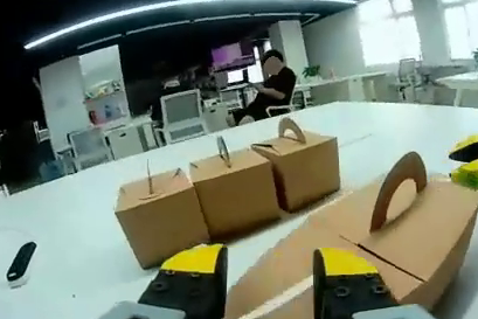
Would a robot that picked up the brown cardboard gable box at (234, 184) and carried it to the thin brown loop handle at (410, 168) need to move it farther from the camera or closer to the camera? closer
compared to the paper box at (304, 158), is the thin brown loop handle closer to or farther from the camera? closer
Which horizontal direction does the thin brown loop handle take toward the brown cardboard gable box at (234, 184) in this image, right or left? left
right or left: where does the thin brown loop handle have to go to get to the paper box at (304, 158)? left
